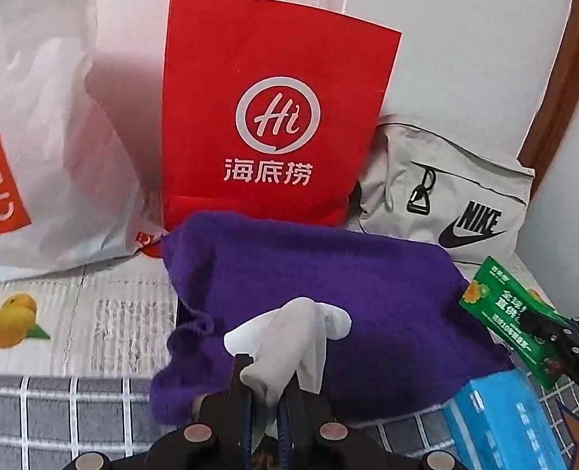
| further back: the blue tissue pack at pixel <510, 449> or the spot at <391, 110> | the spot at <391, 110> |
| further back: the spot at <141, 210> or the white MINISO bag at pixel <1, 121> | the spot at <141, 210> |
| further back: the purple knitted cloth at pixel <352, 272> or the white glove at pixel <290, 344> | the purple knitted cloth |
| further back: the red paper bag at pixel <273, 115> or the grey Nike bag at pixel <454, 200> | the grey Nike bag |
| further back: the spot at <532, 337> or the spot at <32, 74> | the spot at <532, 337> |
